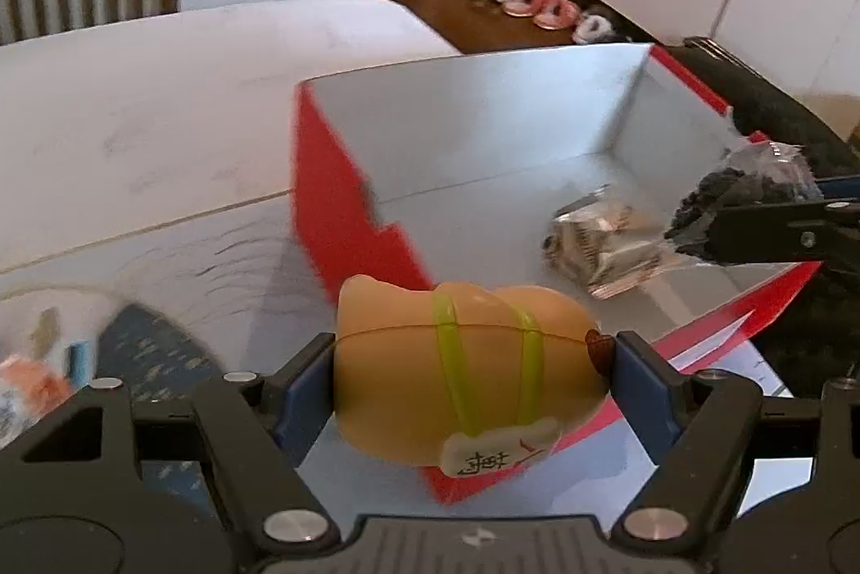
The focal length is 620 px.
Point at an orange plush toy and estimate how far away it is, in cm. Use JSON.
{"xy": [458, 378], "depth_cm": 12.6}
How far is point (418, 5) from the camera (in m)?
2.423
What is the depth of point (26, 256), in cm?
31.4
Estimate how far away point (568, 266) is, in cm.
39.5
